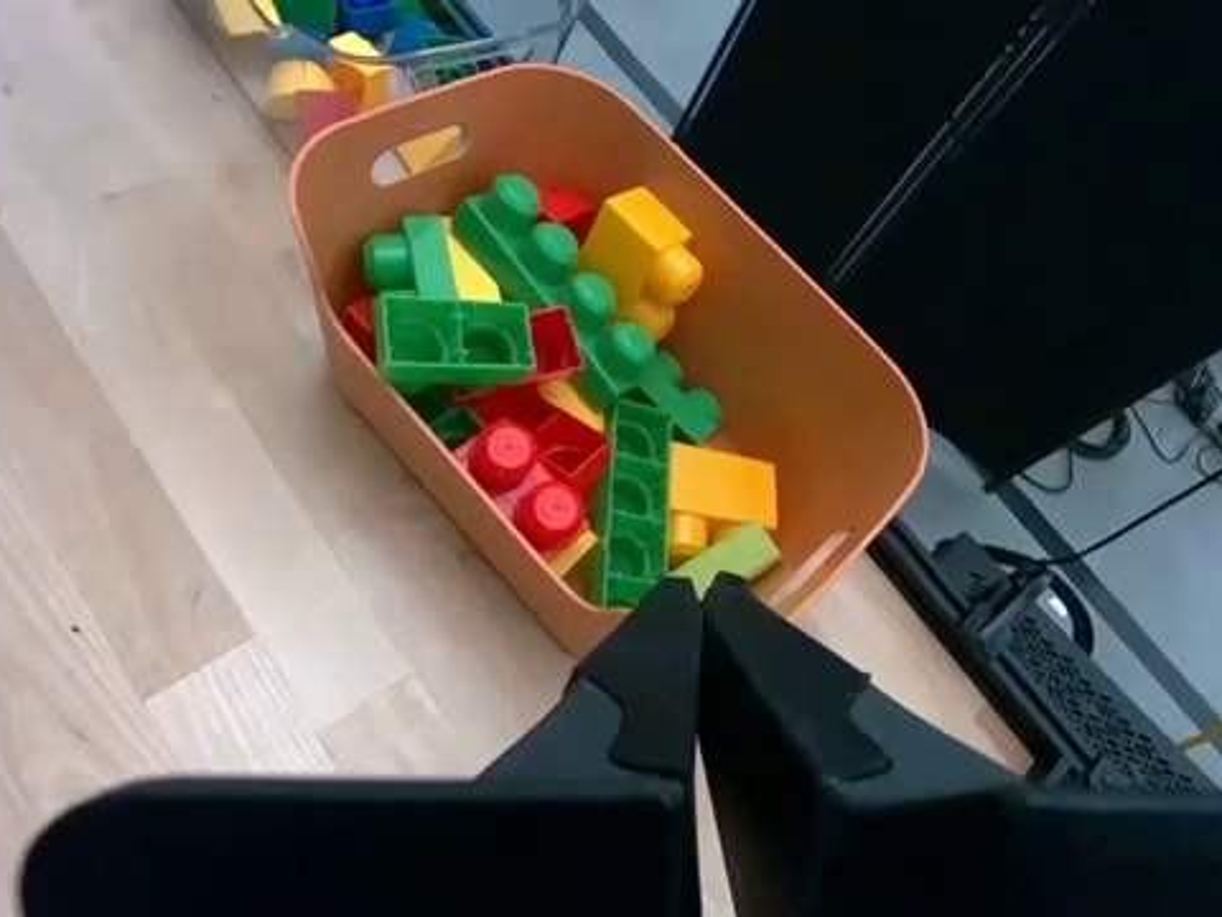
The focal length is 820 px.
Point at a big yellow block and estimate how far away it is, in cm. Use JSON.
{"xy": [632, 253], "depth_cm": 41.2}
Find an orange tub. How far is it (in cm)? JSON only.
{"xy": [818, 403], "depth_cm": 41.5}
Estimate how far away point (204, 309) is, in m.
0.418
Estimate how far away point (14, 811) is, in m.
0.300
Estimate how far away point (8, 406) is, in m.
0.365
